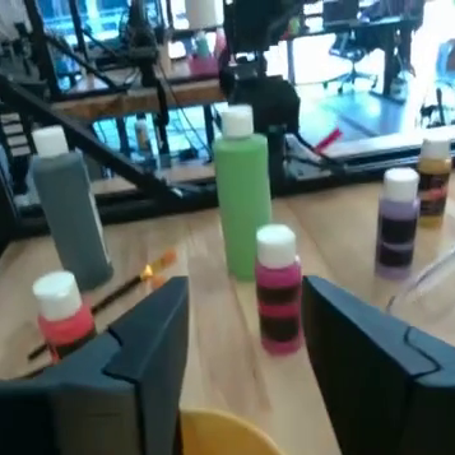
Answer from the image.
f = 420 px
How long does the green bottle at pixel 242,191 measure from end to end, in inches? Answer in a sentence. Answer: Measured along its longest side, the green bottle at pixel 242,191 is about 6.4 in.
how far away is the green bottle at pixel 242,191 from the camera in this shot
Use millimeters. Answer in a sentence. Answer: The camera is separated from the green bottle at pixel 242,191 by 370 mm.
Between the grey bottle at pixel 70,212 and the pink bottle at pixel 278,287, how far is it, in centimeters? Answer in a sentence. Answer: Going straight from the pink bottle at pixel 278,287 to the grey bottle at pixel 70,212 covers 21.0 cm.
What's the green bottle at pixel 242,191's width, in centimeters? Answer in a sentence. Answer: To fit around the green bottle at pixel 242,191, the fingers should spread 4.9 cm.
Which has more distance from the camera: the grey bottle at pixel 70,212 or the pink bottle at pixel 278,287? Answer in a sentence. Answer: In this photo, of the pink bottle at pixel 278,287 and the grey bottle at pixel 70,212, the more distant one is the grey bottle.
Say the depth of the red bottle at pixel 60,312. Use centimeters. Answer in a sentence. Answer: The distance from the camera to the red bottle at pixel 60,312 is 26.5 cm.
